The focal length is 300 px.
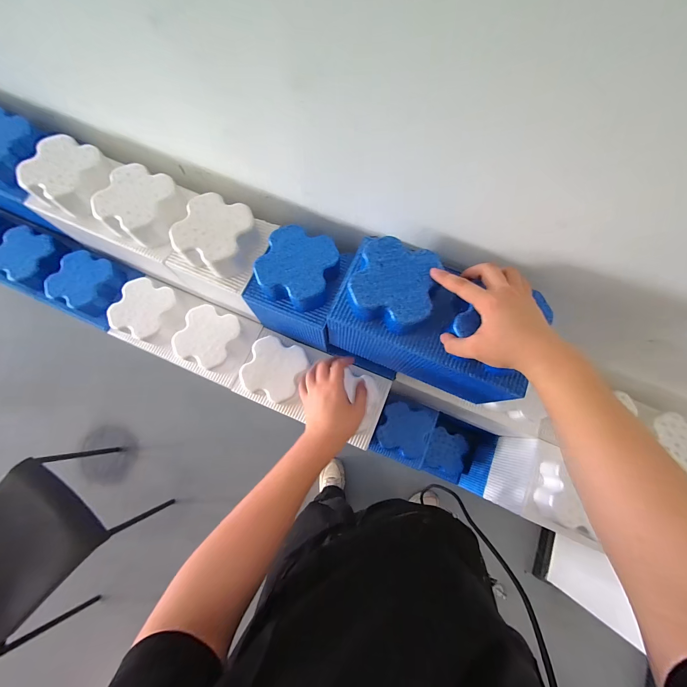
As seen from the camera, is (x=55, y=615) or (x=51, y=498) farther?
(x=55, y=615)

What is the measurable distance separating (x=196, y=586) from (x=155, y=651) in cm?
5.1

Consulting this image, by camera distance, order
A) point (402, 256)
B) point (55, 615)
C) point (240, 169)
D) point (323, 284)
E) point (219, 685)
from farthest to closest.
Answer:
point (55, 615) → point (240, 169) → point (323, 284) → point (402, 256) → point (219, 685)

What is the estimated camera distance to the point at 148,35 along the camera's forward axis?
1.305 feet

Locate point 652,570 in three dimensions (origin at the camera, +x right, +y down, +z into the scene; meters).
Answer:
(0.270, 0.198, 0.258)

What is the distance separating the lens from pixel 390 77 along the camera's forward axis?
1.462ft

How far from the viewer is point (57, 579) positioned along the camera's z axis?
95.1cm

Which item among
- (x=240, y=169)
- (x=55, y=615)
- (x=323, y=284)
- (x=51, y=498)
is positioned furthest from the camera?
(x=55, y=615)

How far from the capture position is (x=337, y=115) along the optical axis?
469mm

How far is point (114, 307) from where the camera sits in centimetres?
60.5

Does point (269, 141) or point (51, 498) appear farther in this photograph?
point (51, 498)

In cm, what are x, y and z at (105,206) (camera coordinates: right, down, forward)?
(-39.1, -22.4, 48.5)

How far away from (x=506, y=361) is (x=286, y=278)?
0.320 m

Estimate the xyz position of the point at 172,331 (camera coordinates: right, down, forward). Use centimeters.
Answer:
(-34.8, -2.3, 60.1)

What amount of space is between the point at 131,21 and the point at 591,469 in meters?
0.764

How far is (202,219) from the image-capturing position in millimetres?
483

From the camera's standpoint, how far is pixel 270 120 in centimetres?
45.7

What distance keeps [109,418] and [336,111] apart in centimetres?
172.7

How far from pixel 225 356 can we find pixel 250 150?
0.365 meters

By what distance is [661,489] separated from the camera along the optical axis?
0.264 metres

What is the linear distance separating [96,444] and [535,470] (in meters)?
1.847

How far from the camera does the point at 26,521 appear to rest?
973 millimetres

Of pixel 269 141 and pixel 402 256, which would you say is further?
pixel 269 141
